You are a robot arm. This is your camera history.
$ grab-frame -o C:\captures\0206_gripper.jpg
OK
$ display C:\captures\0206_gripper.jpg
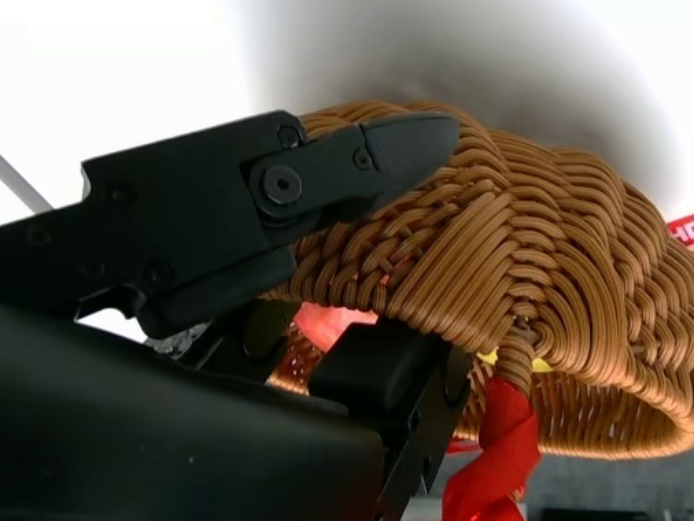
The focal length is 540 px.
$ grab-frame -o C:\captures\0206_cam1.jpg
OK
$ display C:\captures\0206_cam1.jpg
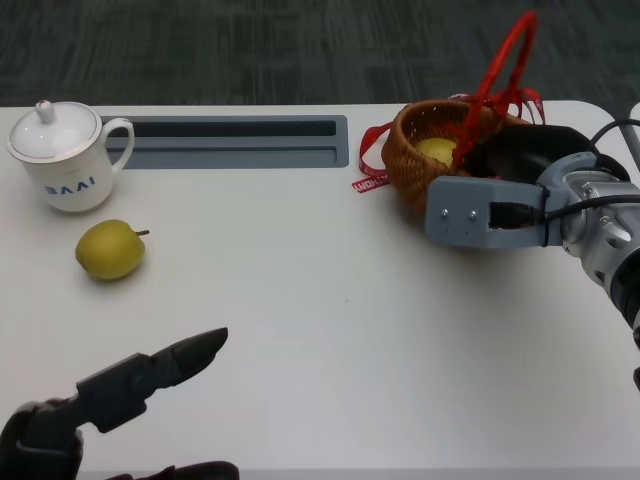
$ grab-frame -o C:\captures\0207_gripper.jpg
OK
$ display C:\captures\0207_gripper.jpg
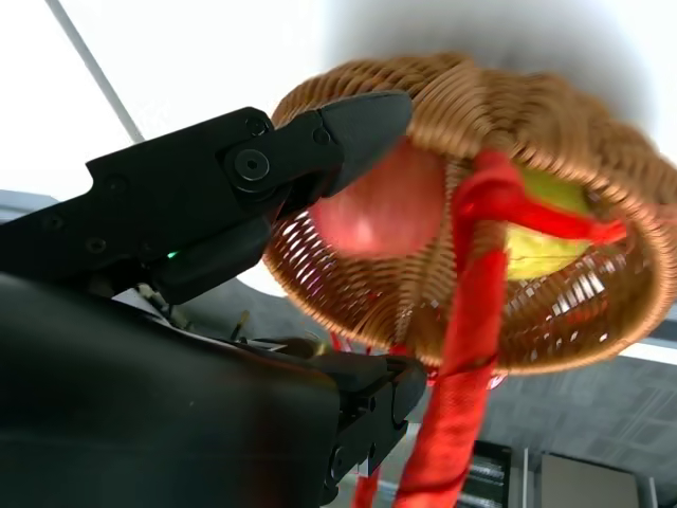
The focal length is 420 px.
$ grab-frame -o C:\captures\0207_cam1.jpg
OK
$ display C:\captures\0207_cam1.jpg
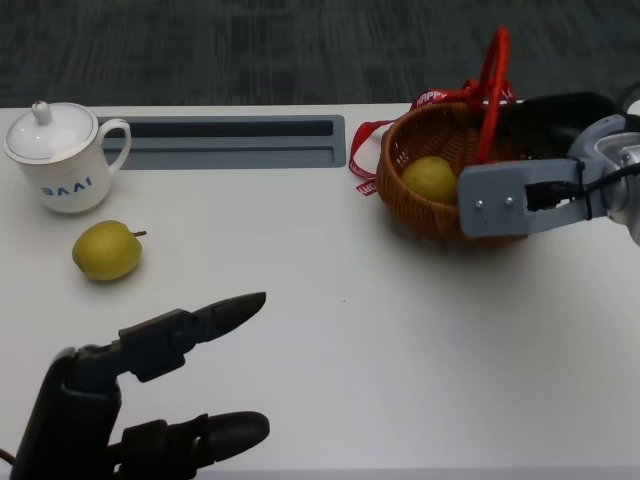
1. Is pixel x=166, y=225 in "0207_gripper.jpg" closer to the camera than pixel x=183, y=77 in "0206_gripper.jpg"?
Yep
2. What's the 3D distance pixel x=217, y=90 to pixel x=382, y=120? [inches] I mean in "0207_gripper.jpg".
7.6
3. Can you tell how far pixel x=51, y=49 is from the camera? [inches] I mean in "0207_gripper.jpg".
10.4
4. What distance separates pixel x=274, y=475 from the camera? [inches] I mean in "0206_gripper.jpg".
2.7
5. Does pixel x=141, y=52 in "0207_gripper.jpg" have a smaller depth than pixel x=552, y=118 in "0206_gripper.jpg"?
Nope
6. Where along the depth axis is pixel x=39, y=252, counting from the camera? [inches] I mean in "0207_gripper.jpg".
2.4
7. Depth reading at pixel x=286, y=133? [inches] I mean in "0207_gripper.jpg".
3.3
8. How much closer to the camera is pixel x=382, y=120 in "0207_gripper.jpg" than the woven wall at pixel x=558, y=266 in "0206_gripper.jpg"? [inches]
1.3
